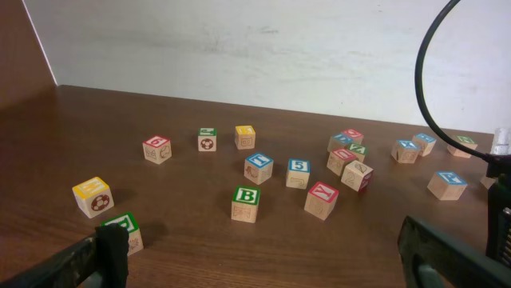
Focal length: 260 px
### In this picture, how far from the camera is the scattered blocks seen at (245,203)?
about 12.0 in

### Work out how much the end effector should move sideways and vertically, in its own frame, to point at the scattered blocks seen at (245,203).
left: 0.5 in, down: 4.9 in

